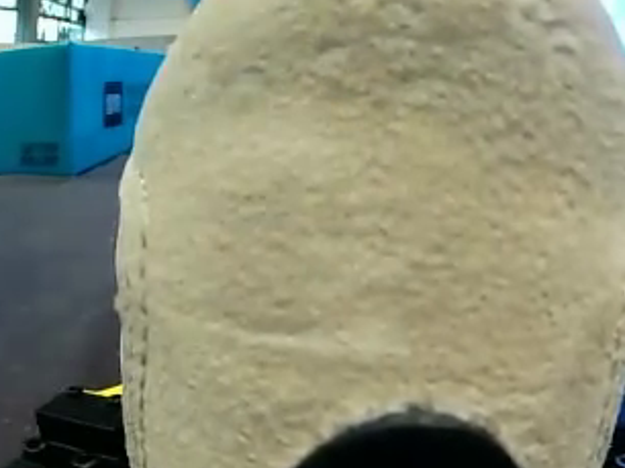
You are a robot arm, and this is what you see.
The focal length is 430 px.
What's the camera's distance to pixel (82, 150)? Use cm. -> Around 41.6 cm.
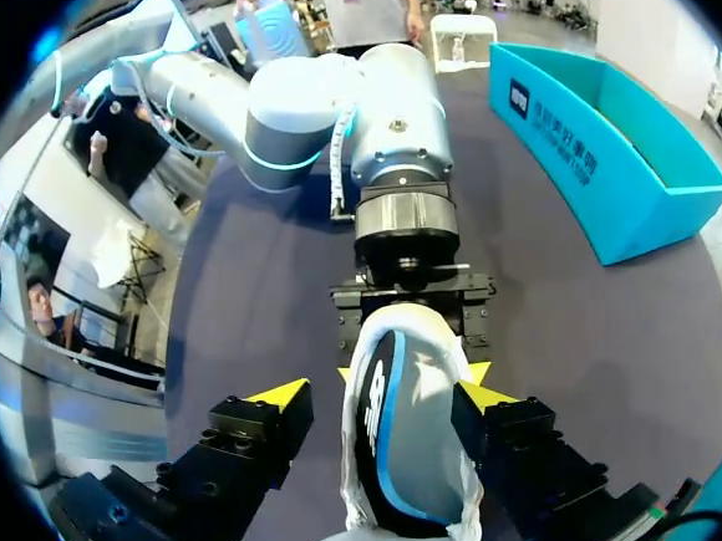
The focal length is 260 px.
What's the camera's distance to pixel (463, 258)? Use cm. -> Around 26.8 cm.
